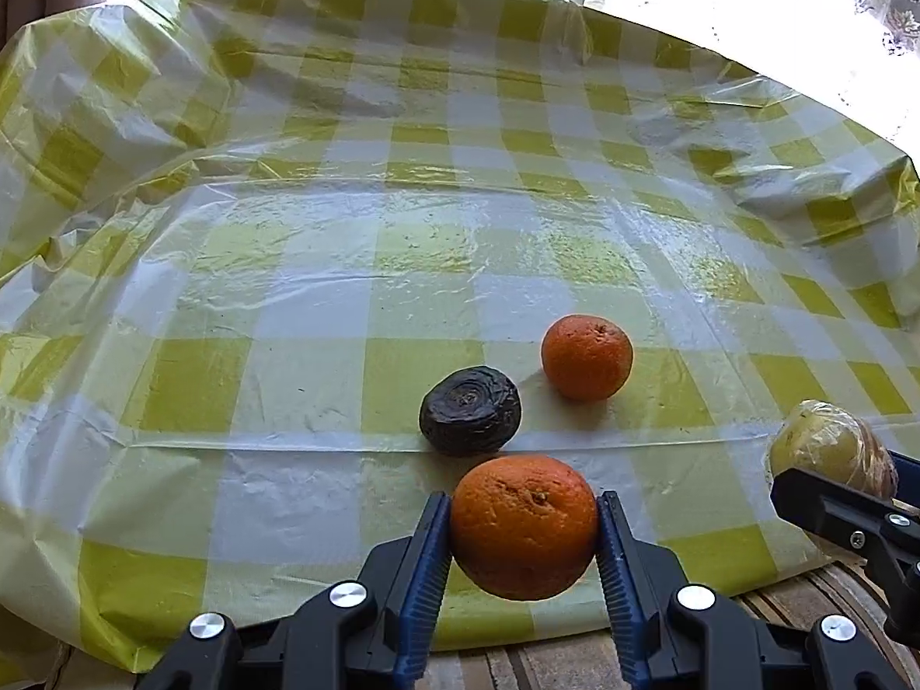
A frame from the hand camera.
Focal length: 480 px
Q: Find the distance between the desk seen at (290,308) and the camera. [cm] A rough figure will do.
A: Around 22 centimeters.
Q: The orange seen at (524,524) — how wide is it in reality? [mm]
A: Around 34 millimeters.
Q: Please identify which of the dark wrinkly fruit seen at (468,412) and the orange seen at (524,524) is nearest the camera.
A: The orange.
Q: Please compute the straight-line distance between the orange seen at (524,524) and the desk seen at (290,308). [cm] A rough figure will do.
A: Around 18 centimeters.
